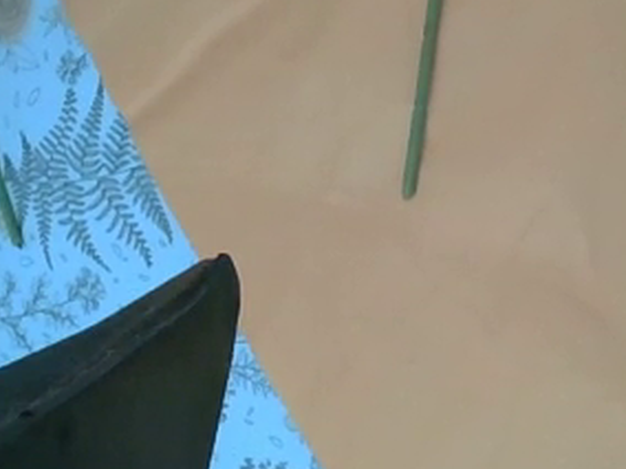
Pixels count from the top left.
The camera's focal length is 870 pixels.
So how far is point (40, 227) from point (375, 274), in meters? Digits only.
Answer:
0.213
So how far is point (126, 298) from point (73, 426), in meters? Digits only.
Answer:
0.391
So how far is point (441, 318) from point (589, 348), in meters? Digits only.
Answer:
0.066
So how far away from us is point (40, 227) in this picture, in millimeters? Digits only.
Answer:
507
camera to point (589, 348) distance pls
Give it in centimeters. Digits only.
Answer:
33.9
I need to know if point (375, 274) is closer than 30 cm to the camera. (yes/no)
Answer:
no
